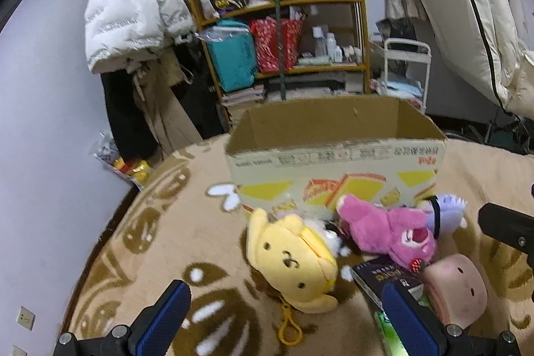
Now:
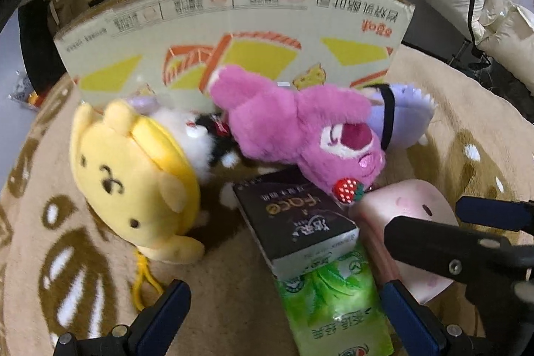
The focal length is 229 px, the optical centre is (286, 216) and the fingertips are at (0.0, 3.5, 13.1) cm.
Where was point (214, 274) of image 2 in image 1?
[339, 319]
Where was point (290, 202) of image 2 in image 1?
[387, 274]
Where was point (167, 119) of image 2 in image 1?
[313, 226]
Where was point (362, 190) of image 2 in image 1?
[424, 265]
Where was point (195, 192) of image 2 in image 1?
[336, 270]
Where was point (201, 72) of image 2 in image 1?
[328, 195]
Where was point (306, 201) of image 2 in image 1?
[395, 273]
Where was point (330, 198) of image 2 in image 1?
[407, 271]
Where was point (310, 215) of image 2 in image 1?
[398, 279]
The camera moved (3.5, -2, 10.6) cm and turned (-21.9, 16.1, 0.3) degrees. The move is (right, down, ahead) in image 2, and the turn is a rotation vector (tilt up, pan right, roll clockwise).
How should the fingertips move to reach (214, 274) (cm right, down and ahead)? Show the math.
Match in image 1: (339, 319)
Lens distortion: too large to triangulate
Depth by eye: about 13.6 cm
Right of the camera: about -4.6 cm
Down from the camera: about 3.7 cm
Offset = (right, down, depth) - fingertips = (-4.6, 3.7, 13.6) - (0.0, 3.5, 13.1) = (-4.6, 0.2, 0.5) cm
Is that point where the fingertips would close? maybe
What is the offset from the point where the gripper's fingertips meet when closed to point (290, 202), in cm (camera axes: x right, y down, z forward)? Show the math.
Match in image 1: (387, 274)
Lens distortion: too large to triangulate
Depth by eye: about 11.9 cm
Right of the camera = (x - centre x) * depth / focal length = (290 - 286) * 11.9 / 229 = 0.2 cm
Down from the camera = (y - centre y) * depth / focal length = (202 - 216) * 11.9 / 229 = -0.7 cm
Offset = (right, down, depth) - fingertips = (0.2, -0.7, 11.9) - (0.0, 3.5, 13.1) = (0.2, -4.2, -1.2) cm
Is that point where the fingertips would close? no
